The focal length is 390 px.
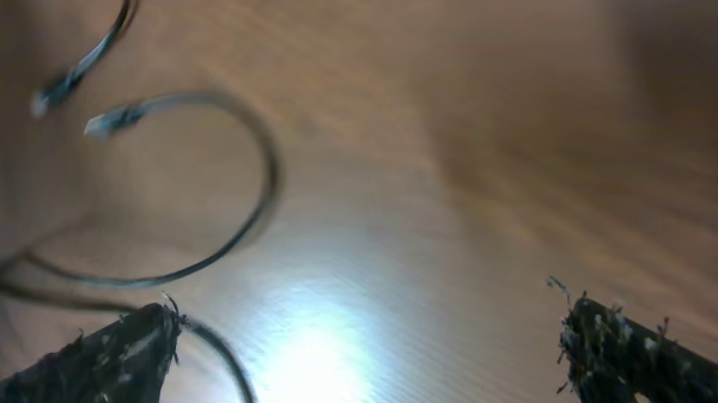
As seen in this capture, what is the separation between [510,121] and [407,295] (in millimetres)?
126

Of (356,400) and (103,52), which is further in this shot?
(103,52)

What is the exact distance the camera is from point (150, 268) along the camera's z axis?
286mm

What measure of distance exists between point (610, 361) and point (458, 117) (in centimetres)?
18.9

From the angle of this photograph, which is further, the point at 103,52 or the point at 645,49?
the point at 103,52

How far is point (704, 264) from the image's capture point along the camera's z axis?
21.1 cm

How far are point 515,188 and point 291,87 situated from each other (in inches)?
6.42

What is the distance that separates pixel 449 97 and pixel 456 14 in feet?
0.179

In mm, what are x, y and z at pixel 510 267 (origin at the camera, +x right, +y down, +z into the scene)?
(91, 40, 233)

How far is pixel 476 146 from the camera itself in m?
0.242

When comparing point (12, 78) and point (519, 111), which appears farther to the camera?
point (12, 78)

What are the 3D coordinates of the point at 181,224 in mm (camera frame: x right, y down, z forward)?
(-129, 17, 283)

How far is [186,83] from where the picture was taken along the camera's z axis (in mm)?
290

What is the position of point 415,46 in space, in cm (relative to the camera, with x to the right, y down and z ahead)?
(3.7, -10.2, 25.4)

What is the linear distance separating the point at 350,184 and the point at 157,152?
0.496 ft

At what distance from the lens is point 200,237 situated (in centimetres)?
27.9

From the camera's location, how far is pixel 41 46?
0.322 metres

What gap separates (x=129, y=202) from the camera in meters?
0.293

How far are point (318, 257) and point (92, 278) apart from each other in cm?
18.2

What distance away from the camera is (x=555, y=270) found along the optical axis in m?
0.228

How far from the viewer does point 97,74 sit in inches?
12.11
